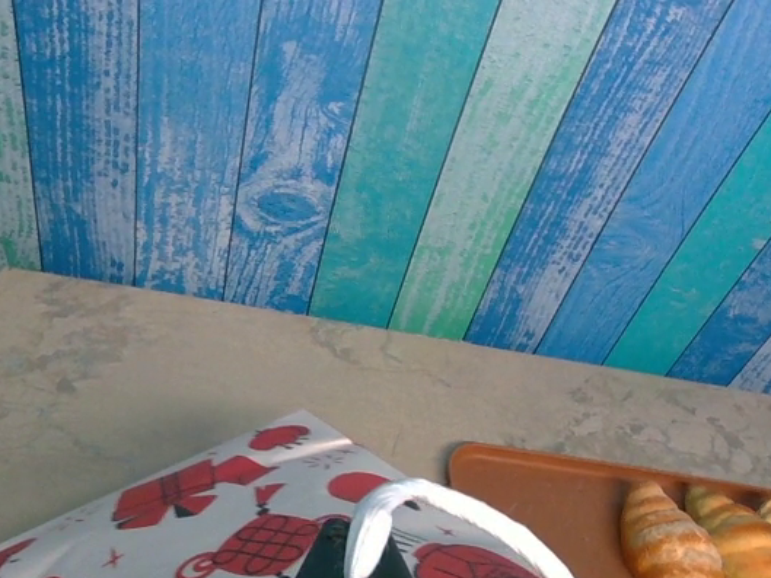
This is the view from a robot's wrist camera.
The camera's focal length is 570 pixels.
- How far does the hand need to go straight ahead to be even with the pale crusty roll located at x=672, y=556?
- 24.7 cm
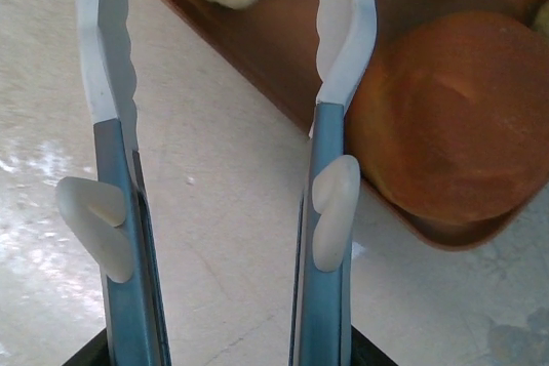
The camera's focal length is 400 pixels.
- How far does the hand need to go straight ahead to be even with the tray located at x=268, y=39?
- 13.6 cm
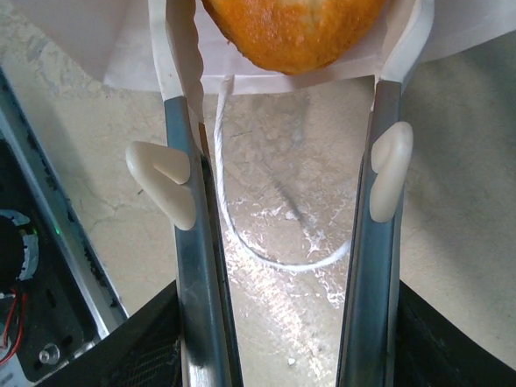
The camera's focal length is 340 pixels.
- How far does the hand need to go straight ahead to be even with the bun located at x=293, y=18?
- 4.7 cm
